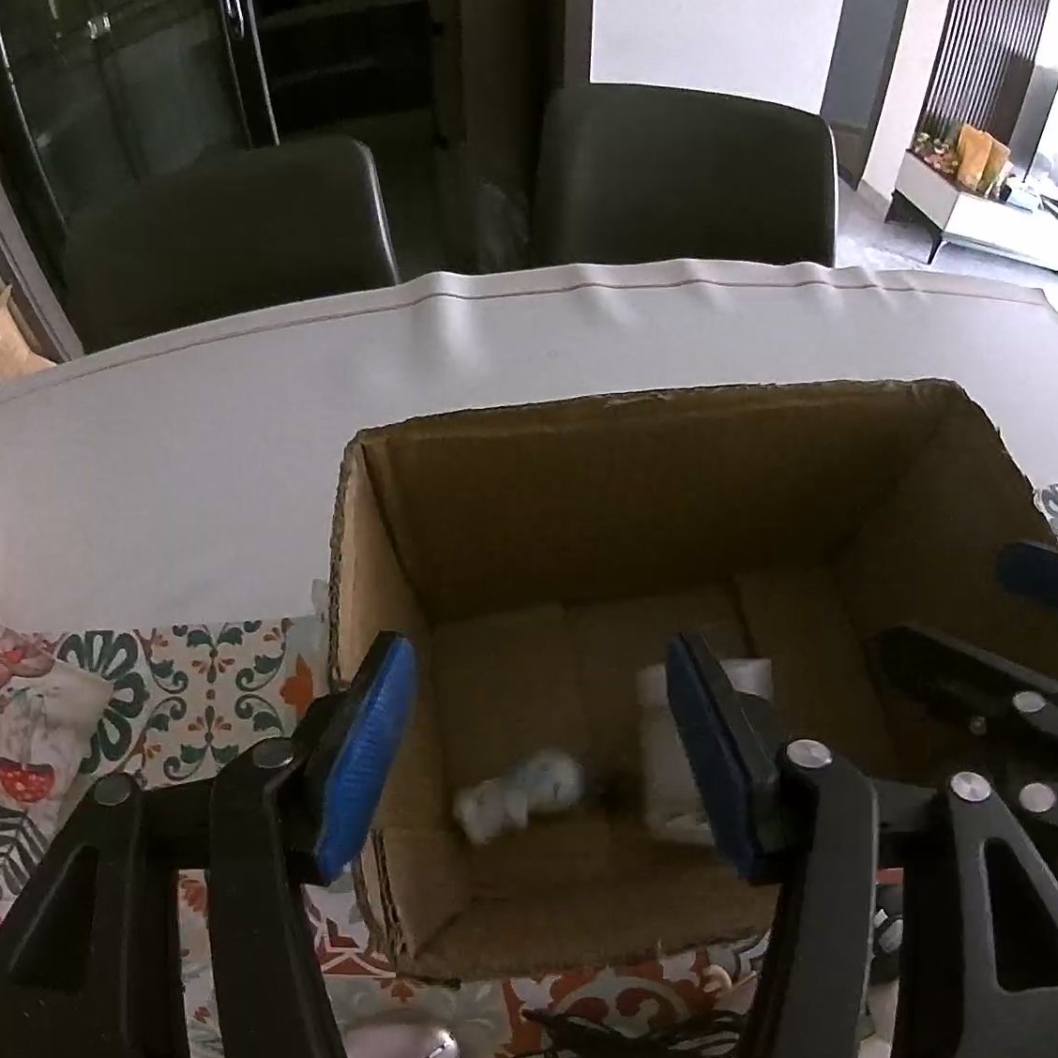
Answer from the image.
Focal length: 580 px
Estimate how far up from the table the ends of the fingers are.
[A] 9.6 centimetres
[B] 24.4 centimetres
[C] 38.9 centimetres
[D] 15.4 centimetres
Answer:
D
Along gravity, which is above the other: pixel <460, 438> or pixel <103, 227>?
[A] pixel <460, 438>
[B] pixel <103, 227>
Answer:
A
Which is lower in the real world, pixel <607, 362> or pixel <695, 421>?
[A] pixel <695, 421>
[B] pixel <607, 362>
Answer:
B
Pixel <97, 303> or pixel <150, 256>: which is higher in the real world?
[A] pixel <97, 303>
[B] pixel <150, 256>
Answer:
B
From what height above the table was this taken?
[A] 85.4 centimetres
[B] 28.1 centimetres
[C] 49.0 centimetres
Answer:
B
